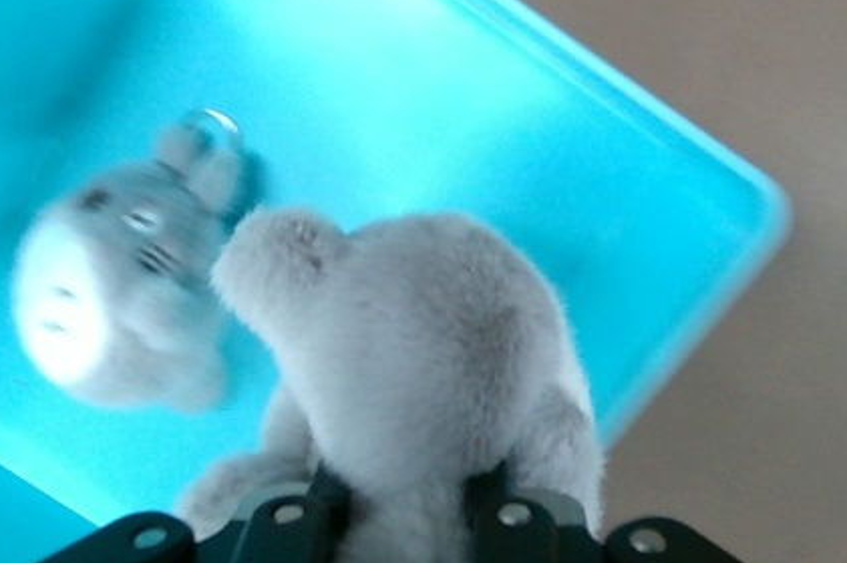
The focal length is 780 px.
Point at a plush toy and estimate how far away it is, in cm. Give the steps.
Location: (121, 320)
Edges: (113, 404), (136, 164)
Size in the image = √((136 − 113)² + (404 − 164)²) = 241 px
Real size ≈ 9.0 cm
Distance from the camera = focal length × real size / size in the image = 780 × 9.0 / 241 = 29.1 cm
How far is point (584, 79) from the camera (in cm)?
30.9
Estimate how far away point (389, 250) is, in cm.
14.6
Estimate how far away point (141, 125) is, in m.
0.330
